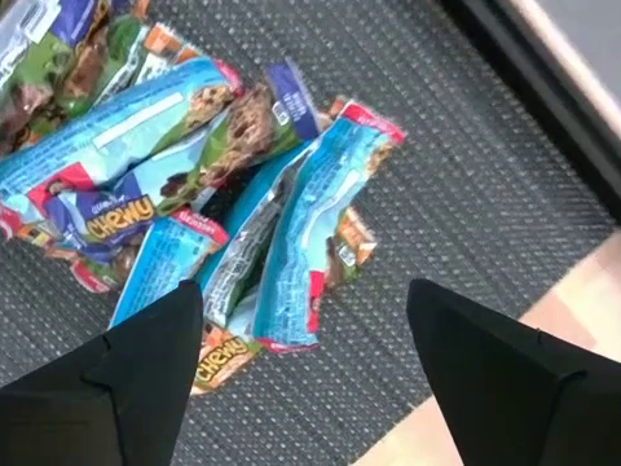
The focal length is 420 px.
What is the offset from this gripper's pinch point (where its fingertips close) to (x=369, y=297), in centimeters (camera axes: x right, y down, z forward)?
(3.2, 1.8, 13.4)

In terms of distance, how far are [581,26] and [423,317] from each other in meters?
0.233

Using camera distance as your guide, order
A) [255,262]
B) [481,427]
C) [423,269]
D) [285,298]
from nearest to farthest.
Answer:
1. [481,427]
2. [285,298]
3. [255,262]
4. [423,269]

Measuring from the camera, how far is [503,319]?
8.3 centimetres

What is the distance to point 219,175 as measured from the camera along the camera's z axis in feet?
0.613

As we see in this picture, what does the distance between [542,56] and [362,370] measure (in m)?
0.197

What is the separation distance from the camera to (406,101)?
9.32 inches

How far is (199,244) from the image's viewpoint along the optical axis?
197 millimetres

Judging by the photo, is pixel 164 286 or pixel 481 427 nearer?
pixel 481 427

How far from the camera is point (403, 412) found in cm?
25.2

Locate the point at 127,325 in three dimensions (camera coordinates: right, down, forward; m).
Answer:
(-0.034, 0.017, 0.076)

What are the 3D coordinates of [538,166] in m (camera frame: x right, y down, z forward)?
(0.128, -0.037, 0.248)

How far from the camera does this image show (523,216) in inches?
9.79

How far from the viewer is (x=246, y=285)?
0.219m

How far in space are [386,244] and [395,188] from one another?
0.031 metres

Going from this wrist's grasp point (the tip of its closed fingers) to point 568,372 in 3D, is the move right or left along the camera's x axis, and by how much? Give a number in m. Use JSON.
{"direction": "right", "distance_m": 0.036}

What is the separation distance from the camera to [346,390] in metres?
0.247

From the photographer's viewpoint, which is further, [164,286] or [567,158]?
[567,158]

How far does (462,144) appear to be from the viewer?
24.2 cm

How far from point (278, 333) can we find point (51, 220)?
0.379ft

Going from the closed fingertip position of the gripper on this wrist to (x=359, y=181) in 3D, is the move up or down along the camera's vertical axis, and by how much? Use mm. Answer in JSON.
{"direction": "up", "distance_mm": 42}

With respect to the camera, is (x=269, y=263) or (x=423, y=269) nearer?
(x=269, y=263)

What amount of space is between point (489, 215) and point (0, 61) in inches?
10.09

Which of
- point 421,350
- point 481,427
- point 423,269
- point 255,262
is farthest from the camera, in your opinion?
point 423,269

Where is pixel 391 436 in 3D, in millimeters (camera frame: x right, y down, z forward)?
(47, 120, 253)

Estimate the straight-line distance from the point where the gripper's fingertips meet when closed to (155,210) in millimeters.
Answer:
105
